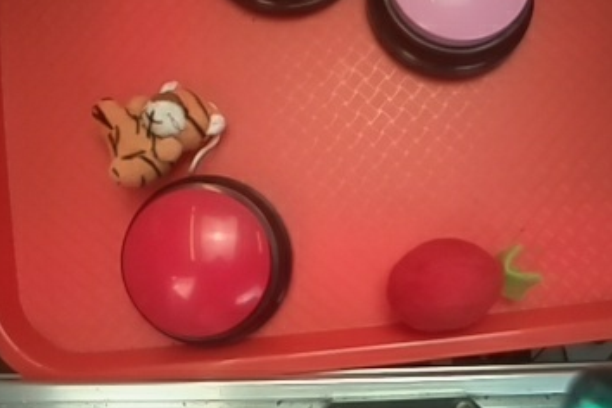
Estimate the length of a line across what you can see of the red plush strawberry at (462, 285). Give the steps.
Actual span ≈ 7.5 cm
Opposite edges: (388, 285), (533, 285)
Apparent span = 533 − 388 = 145 px
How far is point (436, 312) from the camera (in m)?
0.263
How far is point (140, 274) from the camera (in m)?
0.259
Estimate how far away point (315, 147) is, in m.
0.292
